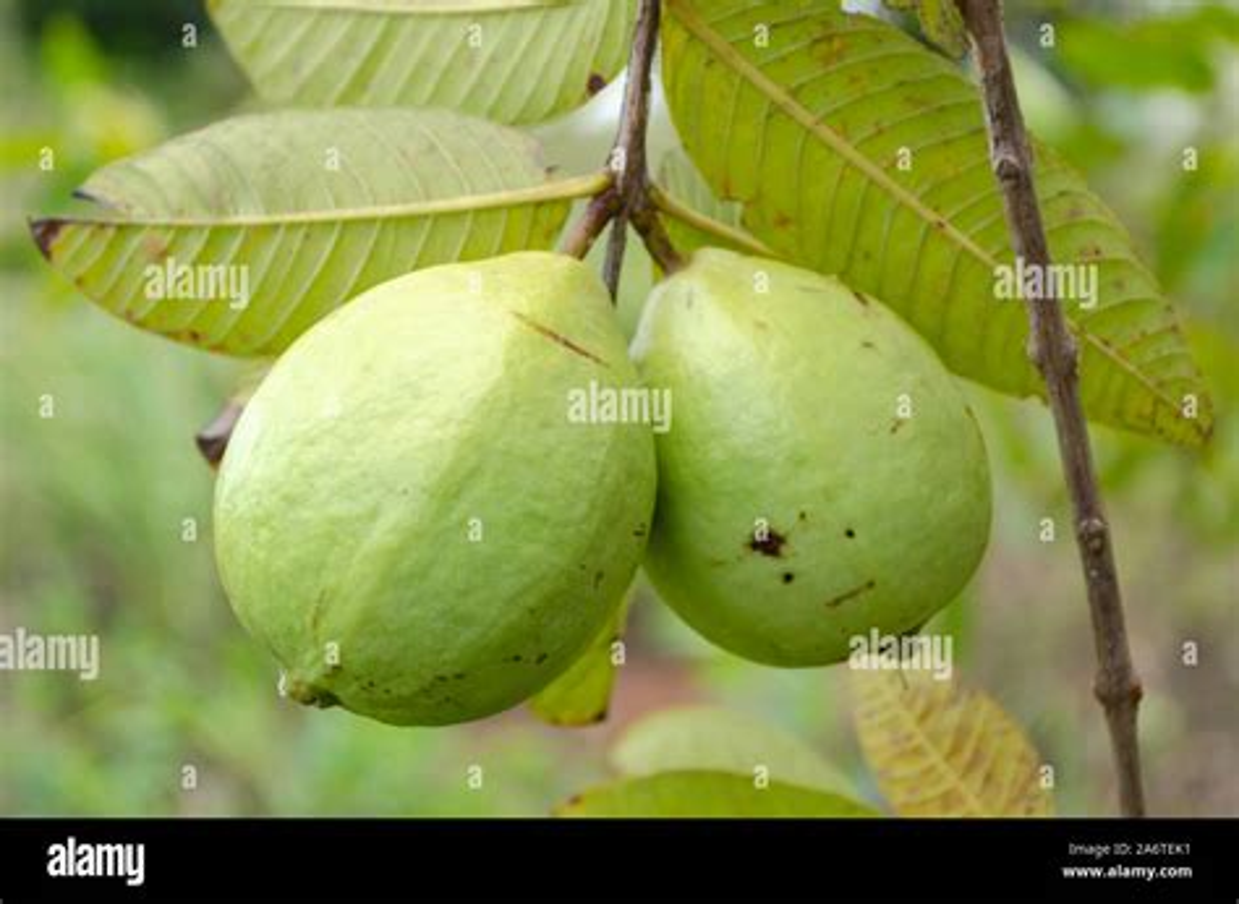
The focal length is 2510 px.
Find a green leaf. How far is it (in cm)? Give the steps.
Position in the image: (299, 220)
Endpoints: (53, 262), (602, 178)
Span in the image = √((602 − 53)² + (262 − 178)²) = 555 px
Real span ≈ 10.9 cm
Depth = focal length × real span ÷ span in the image = 2510 × 10.9 ÷ 555 = 49.3 cm
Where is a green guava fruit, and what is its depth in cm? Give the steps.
Position in the image: (435, 495)
Endpoints: (314, 704), (571, 259)
Span in the image = √((571 − 314)² + (704 − 259)²) = 514 px
Real span ≈ 8.9 cm
Depth = focal length × real span ÷ span in the image = 2510 × 8.9 ÷ 514 = 43.5 cm
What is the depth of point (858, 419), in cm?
45.6
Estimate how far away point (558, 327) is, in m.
0.451
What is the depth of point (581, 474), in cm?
43.8
